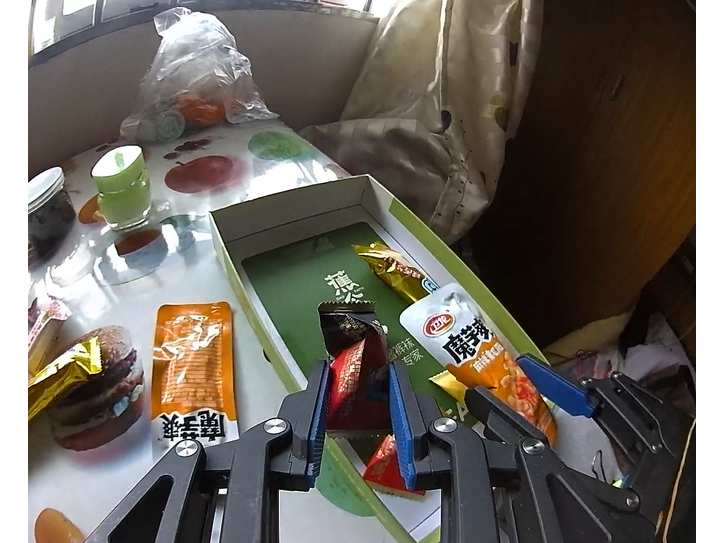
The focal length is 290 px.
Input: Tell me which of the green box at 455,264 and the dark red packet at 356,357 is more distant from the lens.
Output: green box
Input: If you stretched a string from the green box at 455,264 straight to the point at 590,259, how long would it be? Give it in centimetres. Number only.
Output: 70.2
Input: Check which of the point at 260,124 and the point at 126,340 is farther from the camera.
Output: point at 260,124
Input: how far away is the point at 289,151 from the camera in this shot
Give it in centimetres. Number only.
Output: 34.3
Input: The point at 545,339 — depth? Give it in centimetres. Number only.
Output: 80.9
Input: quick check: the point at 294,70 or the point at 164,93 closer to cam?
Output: point at 164,93
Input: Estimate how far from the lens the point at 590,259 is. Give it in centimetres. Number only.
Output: 63.4
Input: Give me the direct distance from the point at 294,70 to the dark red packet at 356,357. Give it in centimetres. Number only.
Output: 60.0
